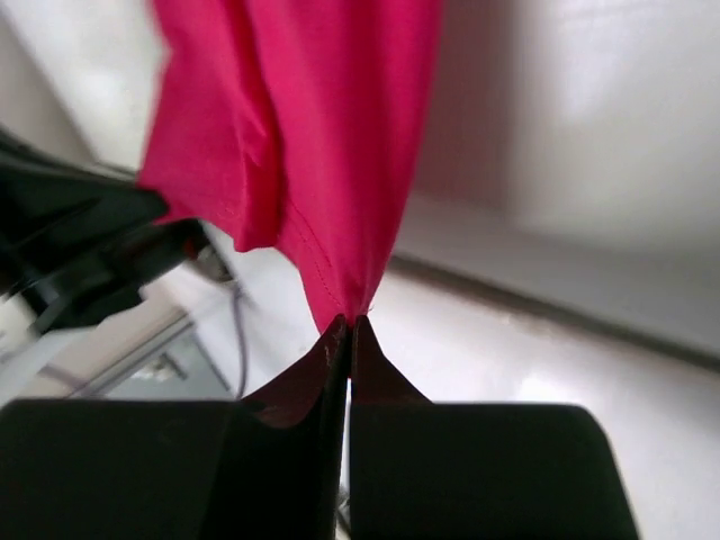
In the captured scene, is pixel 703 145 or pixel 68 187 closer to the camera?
pixel 703 145

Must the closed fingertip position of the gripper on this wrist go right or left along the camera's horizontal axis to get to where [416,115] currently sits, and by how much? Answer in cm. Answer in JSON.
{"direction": "right", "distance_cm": 2.1}

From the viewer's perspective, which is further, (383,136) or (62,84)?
(62,84)

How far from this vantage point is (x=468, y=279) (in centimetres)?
19.5

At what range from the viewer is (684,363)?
137 millimetres

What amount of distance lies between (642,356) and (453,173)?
3.55 inches

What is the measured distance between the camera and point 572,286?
0.157 m

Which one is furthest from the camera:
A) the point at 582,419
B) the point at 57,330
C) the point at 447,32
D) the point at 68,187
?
the point at 57,330

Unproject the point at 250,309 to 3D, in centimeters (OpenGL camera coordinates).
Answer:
(-13.0, -4.7, -47.8)

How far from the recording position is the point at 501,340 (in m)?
0.191

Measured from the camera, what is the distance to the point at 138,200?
0.840 ft

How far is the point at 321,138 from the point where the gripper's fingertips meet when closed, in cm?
6.6

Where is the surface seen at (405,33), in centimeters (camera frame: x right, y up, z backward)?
(1.1, 7.0, -13.2)

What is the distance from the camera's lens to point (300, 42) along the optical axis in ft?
0.490

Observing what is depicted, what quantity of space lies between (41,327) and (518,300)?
1.345ft

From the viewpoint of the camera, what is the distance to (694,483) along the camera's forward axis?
0.525 feet

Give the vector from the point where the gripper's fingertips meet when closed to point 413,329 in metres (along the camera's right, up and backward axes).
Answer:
(0.030, -0.015, -0.094)

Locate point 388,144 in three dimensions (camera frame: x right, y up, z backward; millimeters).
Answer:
(6, 40, -146)

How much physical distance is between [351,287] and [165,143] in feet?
0.531

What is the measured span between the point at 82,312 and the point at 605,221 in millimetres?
424

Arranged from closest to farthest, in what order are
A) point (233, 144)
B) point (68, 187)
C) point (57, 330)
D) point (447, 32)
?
1. point (447, 32)
2. point (233, 144)
3. point (68, 187)
4. point (57, 330)

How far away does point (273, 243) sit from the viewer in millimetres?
235

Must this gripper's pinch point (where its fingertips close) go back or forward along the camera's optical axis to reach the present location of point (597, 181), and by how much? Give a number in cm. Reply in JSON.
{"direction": "back", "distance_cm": 2.1}

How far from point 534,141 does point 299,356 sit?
354 millimetres

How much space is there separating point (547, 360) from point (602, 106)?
102mm

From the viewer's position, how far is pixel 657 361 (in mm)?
142

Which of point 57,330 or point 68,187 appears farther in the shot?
point 57,330
